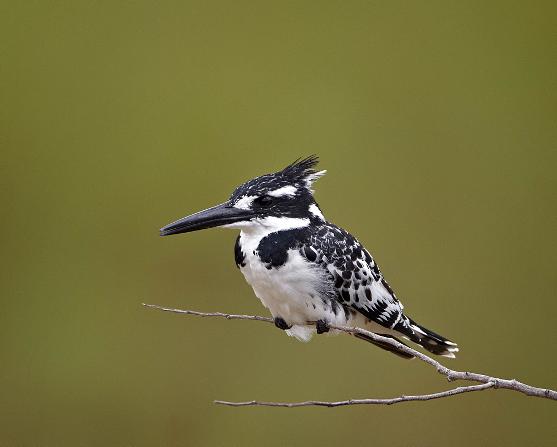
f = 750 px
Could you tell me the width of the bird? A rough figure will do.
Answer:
about 8 cm
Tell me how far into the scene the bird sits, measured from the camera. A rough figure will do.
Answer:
about 51 cm
